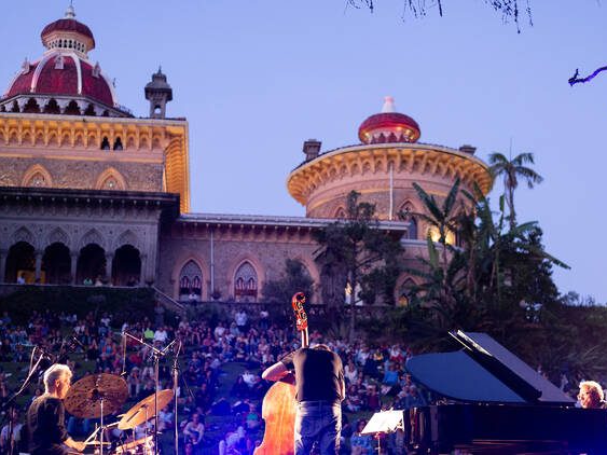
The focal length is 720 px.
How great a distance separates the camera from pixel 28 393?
1820 cm

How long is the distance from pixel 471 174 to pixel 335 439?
3927cm

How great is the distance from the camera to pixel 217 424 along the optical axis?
16821 millimetres

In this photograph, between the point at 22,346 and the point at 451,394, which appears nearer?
the point at 451,394

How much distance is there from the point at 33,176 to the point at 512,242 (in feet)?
78.7

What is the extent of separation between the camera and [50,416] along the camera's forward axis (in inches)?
256

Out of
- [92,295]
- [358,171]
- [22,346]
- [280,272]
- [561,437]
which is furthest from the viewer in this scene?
[358,171]

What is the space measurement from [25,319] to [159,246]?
8.59m

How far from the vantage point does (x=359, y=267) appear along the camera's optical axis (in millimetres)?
34727

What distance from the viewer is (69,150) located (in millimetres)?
37364

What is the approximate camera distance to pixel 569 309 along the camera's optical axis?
35.1 meters

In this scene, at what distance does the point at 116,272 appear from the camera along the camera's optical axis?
36.5 meters

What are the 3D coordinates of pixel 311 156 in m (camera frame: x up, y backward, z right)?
(4.70, -47.68, 0.51)

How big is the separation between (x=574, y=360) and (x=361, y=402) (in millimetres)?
9648

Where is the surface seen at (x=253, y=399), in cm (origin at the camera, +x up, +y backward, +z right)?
(-444, -1856, -127)

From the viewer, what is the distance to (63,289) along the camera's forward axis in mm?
30905

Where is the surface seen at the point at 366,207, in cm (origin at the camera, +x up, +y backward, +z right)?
(94, -3365, 295)

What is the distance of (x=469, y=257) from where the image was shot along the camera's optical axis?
26786mm

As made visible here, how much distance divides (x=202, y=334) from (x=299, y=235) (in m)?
12.3

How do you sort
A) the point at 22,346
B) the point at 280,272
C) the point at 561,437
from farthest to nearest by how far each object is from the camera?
the point at 280,272 → the point at 22,346 → the point at 561,437

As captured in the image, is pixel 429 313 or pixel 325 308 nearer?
pixel 429 313

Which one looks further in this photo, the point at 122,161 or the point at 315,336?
the point at 122,161

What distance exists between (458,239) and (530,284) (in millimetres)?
11582
